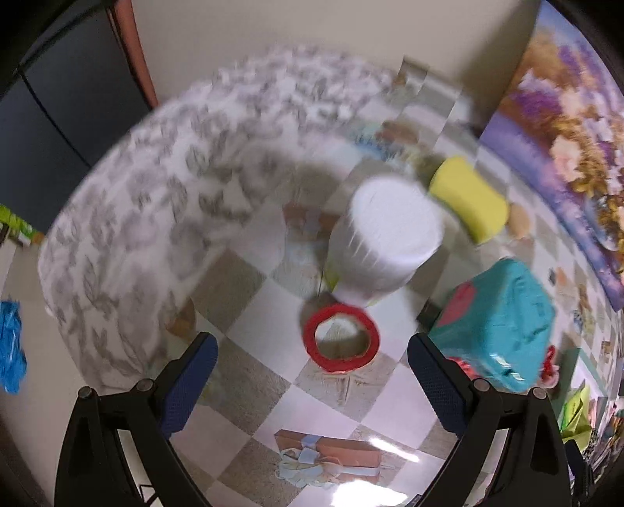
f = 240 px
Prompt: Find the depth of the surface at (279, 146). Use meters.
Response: I'd say 0.251 meters.

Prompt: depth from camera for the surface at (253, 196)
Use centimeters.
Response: It's roughly 22.6 centimeters from the lens.

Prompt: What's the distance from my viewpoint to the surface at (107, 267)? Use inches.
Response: About 7.8 inches from the camera.

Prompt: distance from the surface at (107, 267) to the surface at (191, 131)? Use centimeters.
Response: Just about 20.9 centimeters.

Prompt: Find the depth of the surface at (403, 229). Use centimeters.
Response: 10.6 centimeters or so.

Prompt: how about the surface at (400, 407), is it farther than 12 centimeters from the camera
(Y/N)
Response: Y

